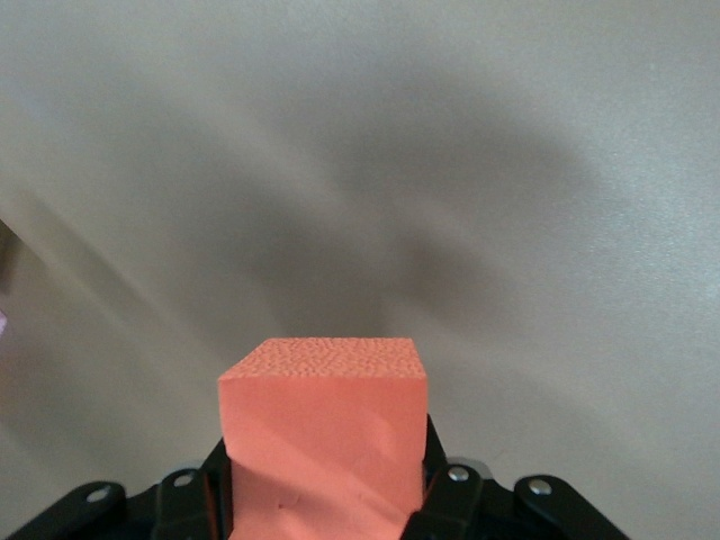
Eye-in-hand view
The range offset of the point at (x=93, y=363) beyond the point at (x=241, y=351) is 59 millimetres.
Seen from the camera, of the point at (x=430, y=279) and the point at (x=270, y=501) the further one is the point at (x=430, y=279).
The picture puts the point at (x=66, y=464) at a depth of 396 millimetres.
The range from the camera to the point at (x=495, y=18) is 198 millimetres.
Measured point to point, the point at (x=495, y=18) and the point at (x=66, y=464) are 485 millimetres apart.
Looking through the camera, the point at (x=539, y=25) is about 193 millimetres away.
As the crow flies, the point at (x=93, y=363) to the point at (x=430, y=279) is 289 millimetres.
